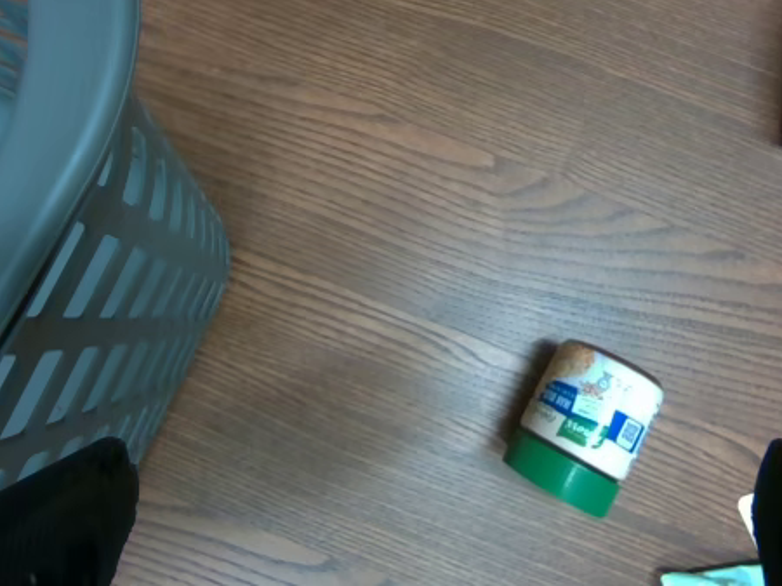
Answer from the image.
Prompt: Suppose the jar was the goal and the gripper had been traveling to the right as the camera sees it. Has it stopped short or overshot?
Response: stopped short

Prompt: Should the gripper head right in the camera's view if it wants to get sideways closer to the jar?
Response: yes

